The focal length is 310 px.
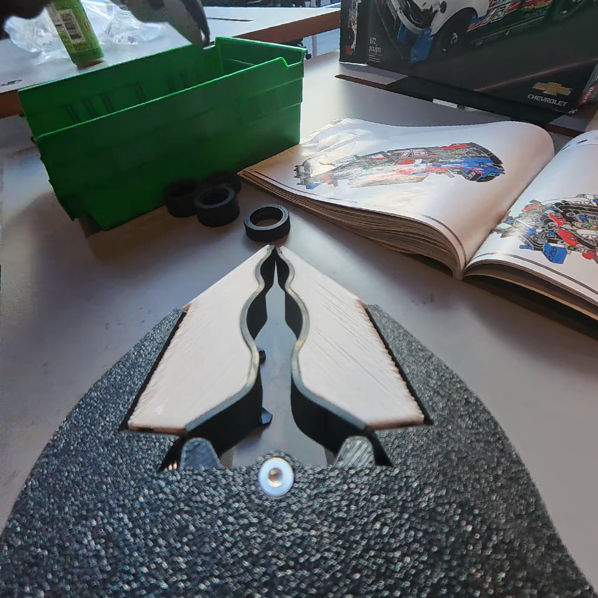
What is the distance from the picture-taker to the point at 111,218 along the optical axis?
0.301 meters

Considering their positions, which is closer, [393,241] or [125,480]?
[125,480]

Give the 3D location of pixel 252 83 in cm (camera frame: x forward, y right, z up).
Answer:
(30.1, -5.0, 22.5)

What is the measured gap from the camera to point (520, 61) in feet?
1.306

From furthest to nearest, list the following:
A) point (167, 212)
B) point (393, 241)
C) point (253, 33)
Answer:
point (253, 33), point (167, 212), point (393, 241)

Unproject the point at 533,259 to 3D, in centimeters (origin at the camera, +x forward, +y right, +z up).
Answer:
(19.9, 14.2, 2.6)

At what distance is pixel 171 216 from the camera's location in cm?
31.7

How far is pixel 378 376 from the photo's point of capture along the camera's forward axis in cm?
7.7

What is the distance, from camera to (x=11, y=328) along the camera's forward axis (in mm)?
233

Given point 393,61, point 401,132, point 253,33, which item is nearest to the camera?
point 401,132

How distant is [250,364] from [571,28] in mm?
523

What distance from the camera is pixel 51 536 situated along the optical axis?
0.048 metres

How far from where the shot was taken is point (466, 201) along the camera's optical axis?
23.7 centimetres

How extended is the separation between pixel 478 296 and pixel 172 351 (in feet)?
0.702

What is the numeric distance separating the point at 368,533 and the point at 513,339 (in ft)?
0.641

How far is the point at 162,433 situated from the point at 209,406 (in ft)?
0.034

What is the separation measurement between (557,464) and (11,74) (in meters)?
0.910

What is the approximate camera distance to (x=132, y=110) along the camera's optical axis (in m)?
0.249

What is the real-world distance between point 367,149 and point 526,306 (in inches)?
9.11

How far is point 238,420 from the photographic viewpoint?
0.232ft

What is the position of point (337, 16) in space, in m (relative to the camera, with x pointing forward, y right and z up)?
(0.660, 0.083, 0.642)

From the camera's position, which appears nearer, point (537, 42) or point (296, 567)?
point (296, 567)

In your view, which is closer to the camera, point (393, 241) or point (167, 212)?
point (393, 241)
